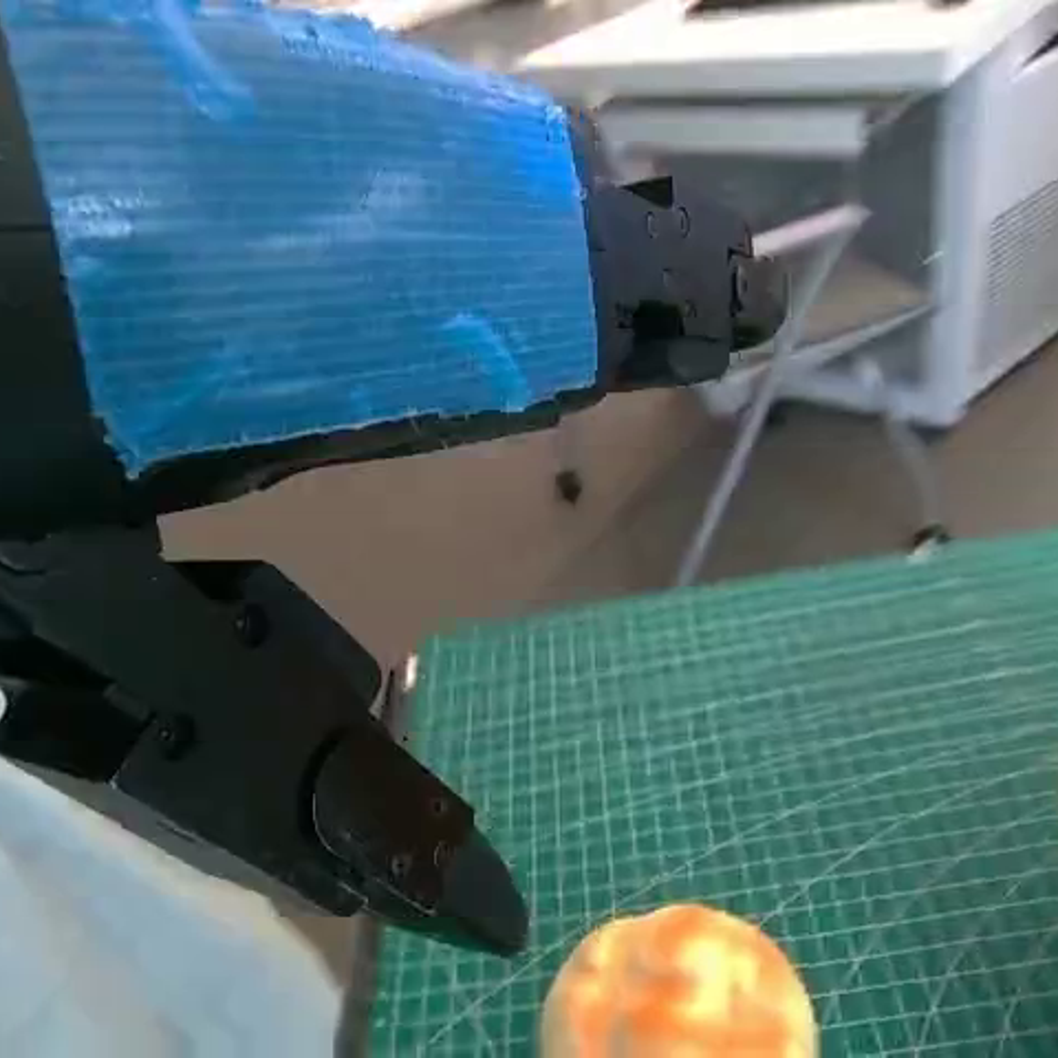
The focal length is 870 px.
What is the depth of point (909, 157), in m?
1.20
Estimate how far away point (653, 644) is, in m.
0.40
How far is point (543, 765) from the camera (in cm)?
36.1
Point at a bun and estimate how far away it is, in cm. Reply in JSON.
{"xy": [679, 995], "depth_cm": 23.7}
